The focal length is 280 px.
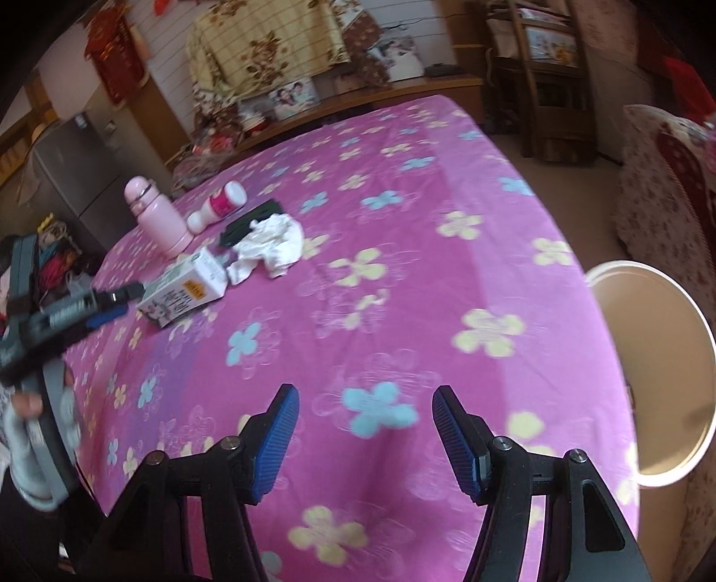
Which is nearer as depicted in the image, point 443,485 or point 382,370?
point 443,485

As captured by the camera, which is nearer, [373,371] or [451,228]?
[373,371]

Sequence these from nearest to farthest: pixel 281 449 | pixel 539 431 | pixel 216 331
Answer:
pixel 281 449
pixel 539 431
pixel 216 331

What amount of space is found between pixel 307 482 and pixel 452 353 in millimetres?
114

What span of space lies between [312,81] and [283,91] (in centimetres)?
16.5

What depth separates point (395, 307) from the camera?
188 millimetres

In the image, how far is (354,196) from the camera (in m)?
0.29

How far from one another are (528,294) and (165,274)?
1.132 feet

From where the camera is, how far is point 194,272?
9.07 inches

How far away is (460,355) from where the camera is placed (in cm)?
15.3

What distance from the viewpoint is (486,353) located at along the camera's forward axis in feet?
0.49

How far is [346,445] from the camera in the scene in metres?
0.14

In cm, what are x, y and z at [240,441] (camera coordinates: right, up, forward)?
(-3.9, -3.9, 7.4)

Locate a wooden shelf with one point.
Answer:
(546,81)

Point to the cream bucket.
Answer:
(649, 372)

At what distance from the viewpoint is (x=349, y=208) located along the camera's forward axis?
0.28 m

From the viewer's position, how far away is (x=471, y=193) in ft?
0.78

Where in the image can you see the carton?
(184, 287)

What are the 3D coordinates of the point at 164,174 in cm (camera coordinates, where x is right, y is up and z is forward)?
(-152.4, 108.8, 150.4)

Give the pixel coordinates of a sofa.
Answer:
(662, 179)

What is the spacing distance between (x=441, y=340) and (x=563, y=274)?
4.17 inches
